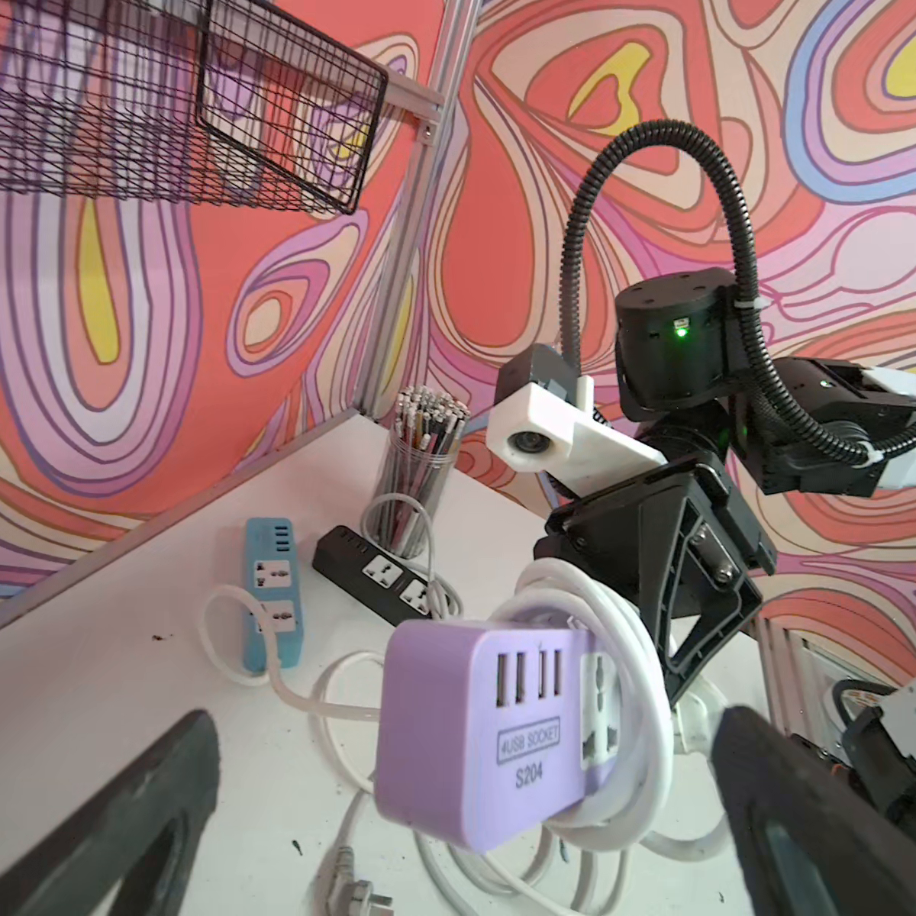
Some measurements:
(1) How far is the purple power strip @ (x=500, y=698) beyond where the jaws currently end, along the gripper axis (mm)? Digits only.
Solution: 33
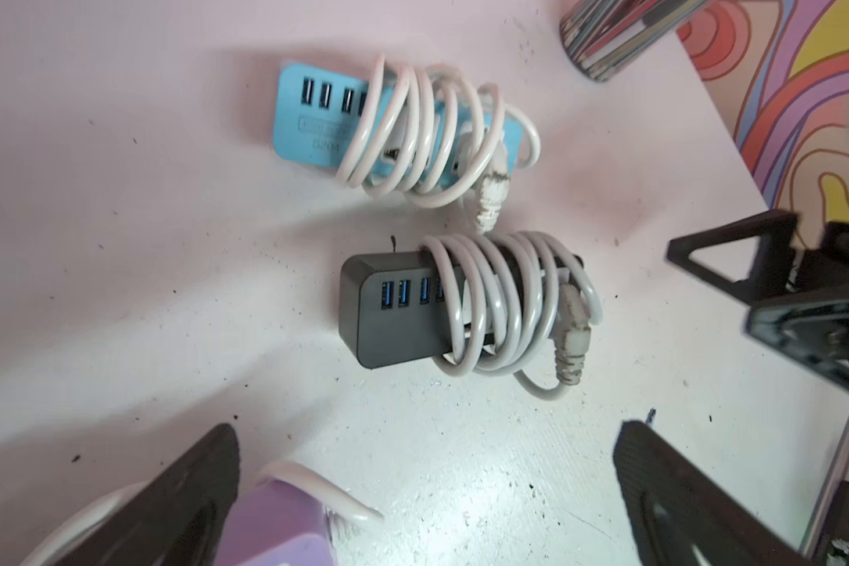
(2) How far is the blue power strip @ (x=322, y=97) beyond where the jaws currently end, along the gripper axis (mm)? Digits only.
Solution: 161
